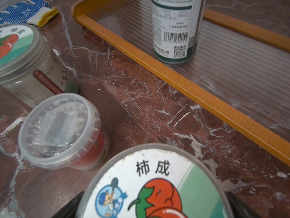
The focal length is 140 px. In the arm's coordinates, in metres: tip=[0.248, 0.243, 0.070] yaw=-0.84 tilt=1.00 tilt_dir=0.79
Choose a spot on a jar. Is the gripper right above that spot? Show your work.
Jar: pixel (196, 186)
Going straight down, the gripper lands at: (155, 197)
Error right in the image ≈ 0.024 m
Error up in the image ≈ 0.004 m
Image right, in the arm's axes = (cos(yaw), sin(yaw)) = (cos(-0.84), sin(-0.84)) = (0.667, -0.745)
Image up, in the arm's axes = (-sin(yaw), cos(yaw)) = (0.745, 0.667)
Move = error right × image right + error up × image up = 0.024 × (0.667, -0.745) + 0.004 × (0.745, 0.667) = (0.019, -0.015) m
Target = tip + move = (0.248, 0.243) + (0.019, -0.015) = (0.267, 0.228) m
Distance to move = √(0.019² + (-0.015)²) = 0.024 m
Lined up (within 0.02 m)? 0.024 ≥ 0.02, so no
